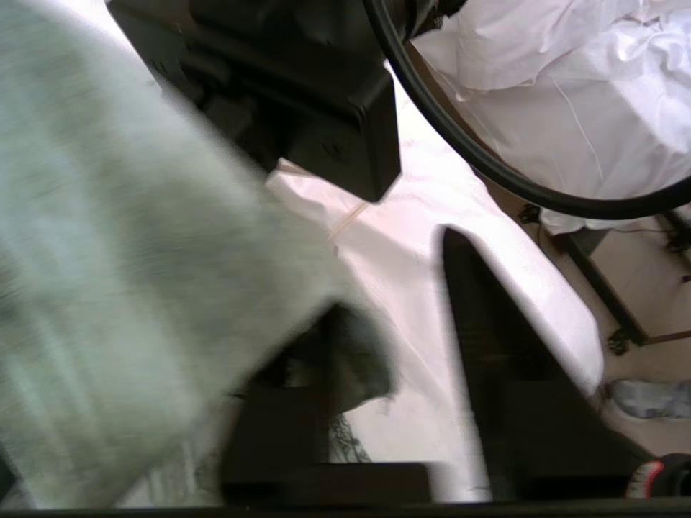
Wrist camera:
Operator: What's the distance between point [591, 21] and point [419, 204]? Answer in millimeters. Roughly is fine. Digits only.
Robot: 657
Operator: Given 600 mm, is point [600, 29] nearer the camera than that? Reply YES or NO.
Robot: NO
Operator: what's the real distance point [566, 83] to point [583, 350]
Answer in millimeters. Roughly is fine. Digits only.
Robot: 559
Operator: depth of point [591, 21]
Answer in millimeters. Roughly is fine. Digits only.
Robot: 826
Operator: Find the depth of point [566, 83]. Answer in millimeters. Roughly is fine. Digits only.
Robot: 832
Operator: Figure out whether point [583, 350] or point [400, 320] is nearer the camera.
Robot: point [400, 320]
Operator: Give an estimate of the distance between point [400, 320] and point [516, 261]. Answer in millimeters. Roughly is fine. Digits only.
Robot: 161
